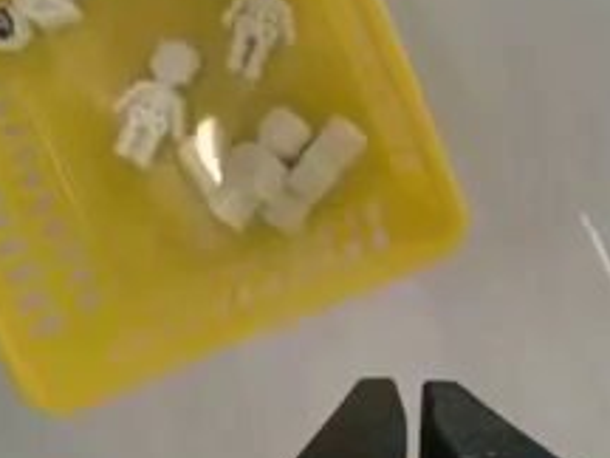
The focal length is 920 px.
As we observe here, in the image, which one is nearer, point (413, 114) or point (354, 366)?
point (413, 114)

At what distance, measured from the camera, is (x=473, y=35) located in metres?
0.250

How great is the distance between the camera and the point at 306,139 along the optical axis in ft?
0.809

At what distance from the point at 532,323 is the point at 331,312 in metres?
0.057

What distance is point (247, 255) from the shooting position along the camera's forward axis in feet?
0.832

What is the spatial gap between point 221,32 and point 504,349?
118 mm

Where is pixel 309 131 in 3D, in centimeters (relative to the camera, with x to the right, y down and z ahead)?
(0.1, -2.6, 24.7)

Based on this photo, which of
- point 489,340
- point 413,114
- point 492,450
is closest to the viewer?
point 492,450

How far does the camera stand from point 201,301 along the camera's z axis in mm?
236

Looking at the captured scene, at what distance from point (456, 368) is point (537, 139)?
0.069 meters

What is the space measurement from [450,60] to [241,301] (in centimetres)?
8.9

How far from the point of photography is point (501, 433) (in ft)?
0.289

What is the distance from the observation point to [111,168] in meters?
0.258

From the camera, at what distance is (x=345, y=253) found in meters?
0.220

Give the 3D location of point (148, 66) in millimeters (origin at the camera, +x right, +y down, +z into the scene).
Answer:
(-42, -44, 253)

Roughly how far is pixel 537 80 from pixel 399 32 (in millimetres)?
40

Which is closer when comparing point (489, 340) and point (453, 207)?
point (453, 207)

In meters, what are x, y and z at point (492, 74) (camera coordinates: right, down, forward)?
(0.051, -0.042, 0.251)

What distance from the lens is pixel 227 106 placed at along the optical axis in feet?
0.827

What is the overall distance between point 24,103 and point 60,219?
33mm

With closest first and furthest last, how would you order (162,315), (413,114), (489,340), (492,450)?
(492,450)
(413,114)
(162,315)
(489,340)

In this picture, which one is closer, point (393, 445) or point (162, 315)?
point (393, 445)

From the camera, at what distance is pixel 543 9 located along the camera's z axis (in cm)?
24.8
